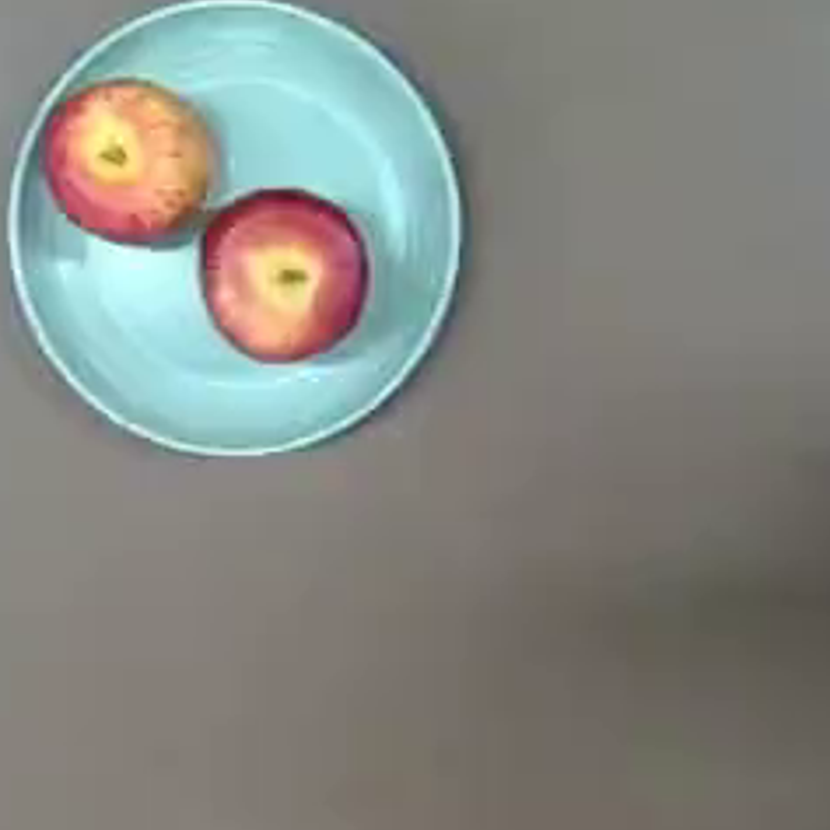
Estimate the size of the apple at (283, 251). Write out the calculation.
Actual size ≈ 6.9 cm
Edge pixels: (283, 190), (283, 358)
Apparent size = 358 - 190 = 168 px
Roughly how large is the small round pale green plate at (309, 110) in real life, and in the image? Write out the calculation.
Actual size ≈ 19.8 cm
Edge pixels: (234, 1), (234, 453)
Apparent size = 453 - 1 = 452 px
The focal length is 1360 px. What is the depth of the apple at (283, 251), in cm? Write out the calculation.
Distance = focal length · actual size / apparent size = 1360 · 6.9 / 168 = 55.9 cm
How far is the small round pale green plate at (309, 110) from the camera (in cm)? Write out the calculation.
Distance = focal length · actual size / apparent size = 1360 · 19.8 / 452 = 59.6 cm
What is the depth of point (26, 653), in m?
0.66
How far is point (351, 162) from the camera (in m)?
0.61
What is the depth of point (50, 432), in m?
0.64
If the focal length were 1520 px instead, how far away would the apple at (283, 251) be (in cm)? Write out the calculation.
Distance = focal length · actual size / apparent size = 1520 · 6.9 / 168 = 62.4 cm
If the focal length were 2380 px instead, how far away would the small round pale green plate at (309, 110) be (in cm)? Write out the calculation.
Distance = focal length · actual size / apparent size = 2380 · 19.8 / 452 = 104.3 cm
